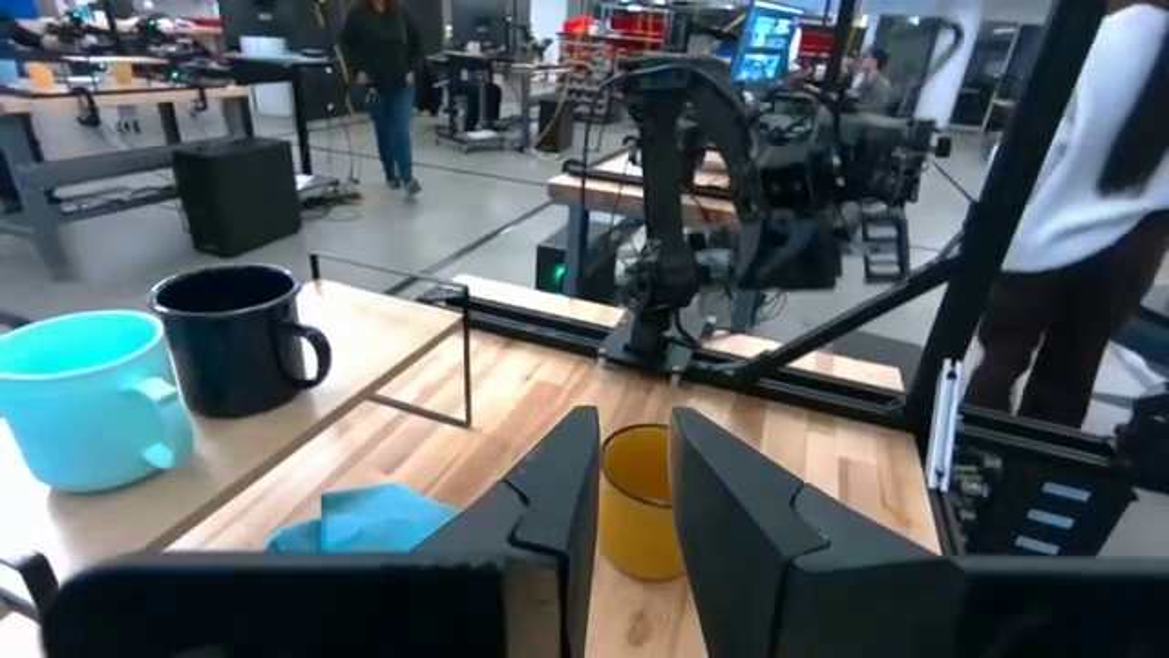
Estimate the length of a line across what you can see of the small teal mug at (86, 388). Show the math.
Actual size ≈ 11.6 cm
Edges: (66, 315), (114, 488)
Size in pixels = √((114 − 66)² + (488 − 315)²) = 180 px
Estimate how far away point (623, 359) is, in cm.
84.3
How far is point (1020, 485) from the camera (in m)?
0.74
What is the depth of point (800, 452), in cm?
71.5
